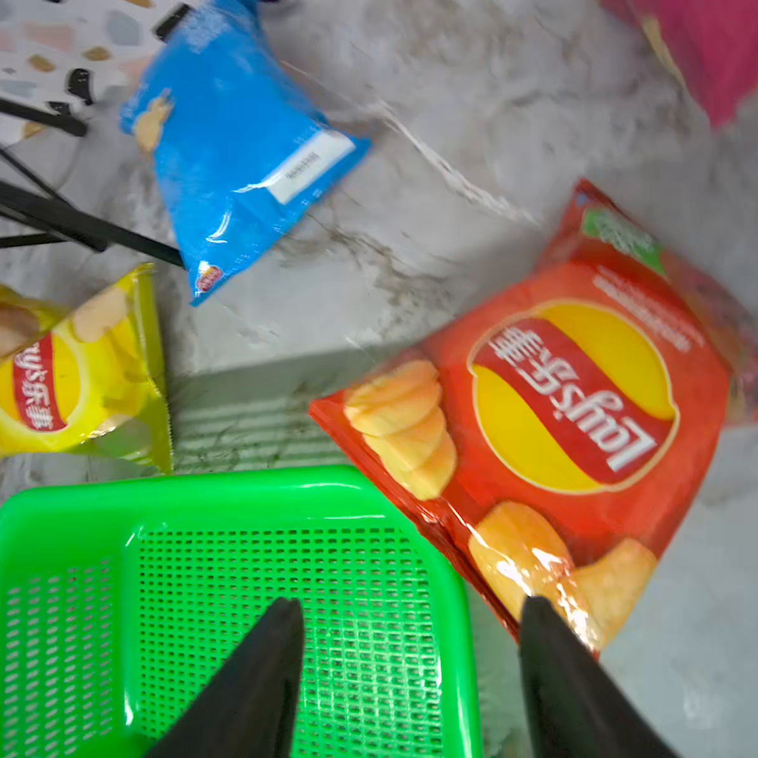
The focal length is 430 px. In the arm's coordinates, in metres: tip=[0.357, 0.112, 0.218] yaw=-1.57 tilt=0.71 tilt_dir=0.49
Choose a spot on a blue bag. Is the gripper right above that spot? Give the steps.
Blue bag: pixel (250, 153)
Where the gripper would land: (489, 542)
Offset right in the image ~ -0.165 m
Offset up in the image ~ 0.219 m
Image right, in the arm's axes = (cos(yaw), sin(yaw)) = (cos(-1.57), sin(-1.57)) = (0.001, -1.000)
Image up, in the arm's axes = (-sin(yaw), cos(yaw)) = (1.000, 0.001)
Move = offset right * image right + offset up * image up = -0.165 * (0.001, -1.000) + 0.219 * (1.000, 0.001) = (0.219, 0.165) m
Goal = tip + move = (0.357, 0.112) + (0.219, 0.165) = (0.576, 0.277) m
Distance to move = sqrt(0.219**2 + 0.165**2) = 0.274 m
Lined up (within 0.02 m)? 0.274 >= 0.02, so no
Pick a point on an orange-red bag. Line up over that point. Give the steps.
Orange-red bag: pixel (532, 433)
Where the gripper would land: (489, 542)
Offset right in the image ~ 0.017 m
Offset up in the image ~ 0.041 m
Image right, in the arm's axes = (cos(yaw), sin(yaw)) = (cos(-1.57), sin(-1.57)) = (0.001, -1.000)
Image up, in the arm's axes = (-sin(yaw), cos(yaw)) = (1.000, 0.001)
Move = offset right * image right + offset up * image up = 0.017 * (0.001, -1.000) + 0.041 * (1.000, 0.001) = (0.041, -0.017) m
Goal = tip + move = (0.357, 0.112) + (0.041, -0.017) = (0.398, 0.095) m
Distance to move = sqrt(0.041**2 + (-0.017)**2) = 0.044 m
Lined up to begin with (within 0.02 m)? 0.044 >= 0.02, so no
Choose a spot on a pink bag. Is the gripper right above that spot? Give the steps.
Pink bag: pixel (726, 43)
Where the gripper would land: (489, 542)
Offset right in the image ~ 0.104 m
Offset up in the image ~ 0.203 m
Image right, in the arm's axes = (cos(yaw), sin(yaw)) = (cos(-1.57), sin(-1.57)) = (0.001, -1.000)
Image up, in the arm's axes = (-sin(yaw), cos(yaw)) = (1.000, 0.001)
Move = offset right * image right + offset up * image up = 0.104 * (0.001, -1.000) + 0.203 * (1.000, 0.001) = (0.203, -0.104) m
Goal = tip + move = (0.357, 0.112) + (0.203, -0.104) = (0.560, 0.008) m
Distance to move = sqrt(0.203**2 + (-0.104)**2) = 0.228 m
Lined up (within 0.02 m)? 0.228 >= 0.02, so no
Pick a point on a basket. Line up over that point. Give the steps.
Basket: pixel (127, 577)
Where the gripper would land: (489, 542)
Offset right in the image ~ -0.349 m
Offset up in the image ~ -0.076 m
Image right, in the arm's axes = (cos(yaw), sin(yaw)) = (cos(-1.57), sin(-1.57)) = (0.001, -1.000)
Image up, in the arm's axes = (-sin(yaw), cos(yaw)) = (1.000, 0.001)
Move = offset right * image right + offset up * image up = -0.349 * (0.001, -1.000) + (-0.076) * (1.000, 0.001) = (-0.076, 0.349) m
Goal = tip + move = (0.357, 0.112) + (-0.076, 0.349) = (0.281, 0.461) m
Distance to move = sqrt((-0.076)**2 + 0.349**2) = 0.357 m
Lined up to begin with (within 0.02 m)? 0.357 >= 0.02, so no
